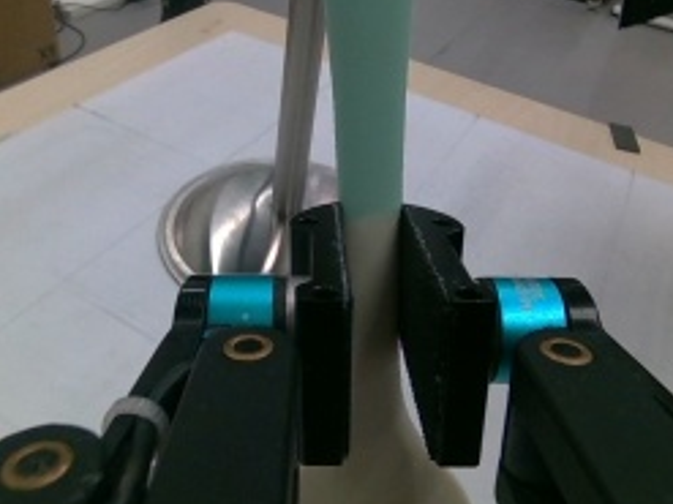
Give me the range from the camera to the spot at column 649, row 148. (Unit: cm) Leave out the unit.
53.8
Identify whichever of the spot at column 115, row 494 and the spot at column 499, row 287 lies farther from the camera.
spot at column 499, row 287
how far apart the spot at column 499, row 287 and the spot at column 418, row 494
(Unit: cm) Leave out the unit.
4.1
